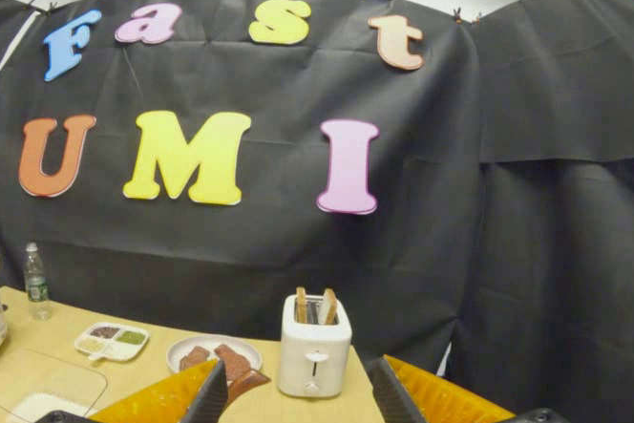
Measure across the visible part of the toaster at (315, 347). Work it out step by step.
Physical span ≈ 11.5 cm
Opposite edges: (281, 344), (348, 350)
Span in the image = √((348 − 281)² + (350 − 344)²) = 67 px
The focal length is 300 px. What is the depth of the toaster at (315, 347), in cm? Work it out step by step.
Depth = focal length × physical span ÷ span in the image = 300 × 11.5 ÷ 67 = 51.5 cm
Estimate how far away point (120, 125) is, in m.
0.737
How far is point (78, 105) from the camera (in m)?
0.678
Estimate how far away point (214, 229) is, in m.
0.802
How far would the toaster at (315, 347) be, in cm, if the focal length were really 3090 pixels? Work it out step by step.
Depth = focal length × physical span ÷ span in the image = 3090 × 11.5 ÷ 67 = 530.4 cm
